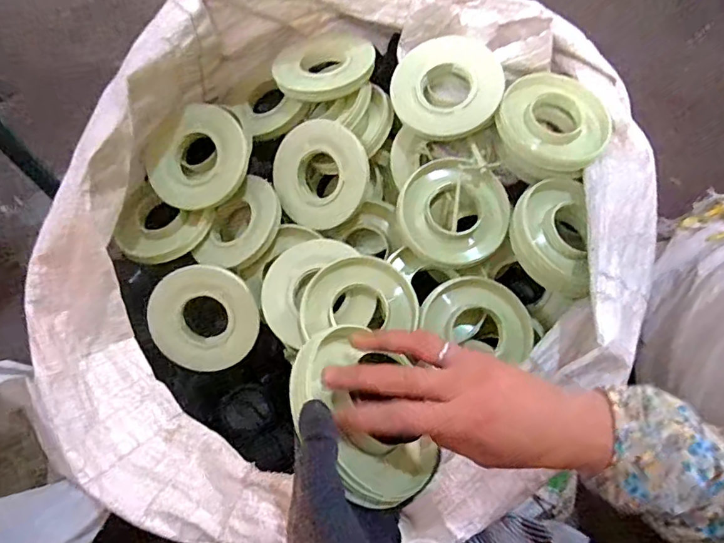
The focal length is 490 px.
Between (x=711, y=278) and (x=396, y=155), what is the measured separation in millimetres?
540

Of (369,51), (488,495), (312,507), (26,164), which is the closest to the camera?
(312,507)

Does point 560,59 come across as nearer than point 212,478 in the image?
No

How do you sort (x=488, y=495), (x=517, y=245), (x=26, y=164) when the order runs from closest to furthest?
1. (x=488, y=495)
2. (x=517, y=245)
3. (x=26, y=164)

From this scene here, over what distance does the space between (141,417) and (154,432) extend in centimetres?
2.1

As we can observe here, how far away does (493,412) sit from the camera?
311 mm

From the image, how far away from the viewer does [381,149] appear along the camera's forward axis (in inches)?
24.93

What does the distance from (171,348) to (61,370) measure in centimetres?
13.6

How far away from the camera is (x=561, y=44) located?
608mm

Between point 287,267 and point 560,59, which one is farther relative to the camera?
point 560,59

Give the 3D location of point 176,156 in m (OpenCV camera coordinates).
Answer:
(-0.231, -0.144, 0.611)

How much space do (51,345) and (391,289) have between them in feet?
1.132

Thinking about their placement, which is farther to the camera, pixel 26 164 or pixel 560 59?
pixel 26 164

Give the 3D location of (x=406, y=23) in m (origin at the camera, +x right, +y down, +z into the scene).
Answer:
(0.056, -0.313, 0.615)

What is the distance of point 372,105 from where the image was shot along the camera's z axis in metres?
0.639

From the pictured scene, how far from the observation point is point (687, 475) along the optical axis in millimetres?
298

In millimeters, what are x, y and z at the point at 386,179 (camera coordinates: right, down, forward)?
(31, -120, 635)

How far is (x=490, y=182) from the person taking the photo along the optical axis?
0.589m

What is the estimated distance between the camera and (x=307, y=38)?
0.665 m

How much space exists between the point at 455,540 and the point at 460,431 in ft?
0.563

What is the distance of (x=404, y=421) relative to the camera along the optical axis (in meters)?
0.317

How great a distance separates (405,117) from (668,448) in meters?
0.437

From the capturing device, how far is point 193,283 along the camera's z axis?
58.1cm
